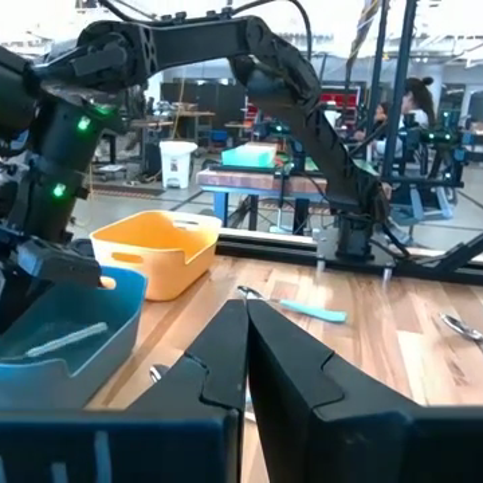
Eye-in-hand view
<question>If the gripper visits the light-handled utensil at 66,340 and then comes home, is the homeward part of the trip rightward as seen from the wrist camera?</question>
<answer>Yes</answer>
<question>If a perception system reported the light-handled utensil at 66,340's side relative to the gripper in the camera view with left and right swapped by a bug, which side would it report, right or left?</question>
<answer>Right</answer>
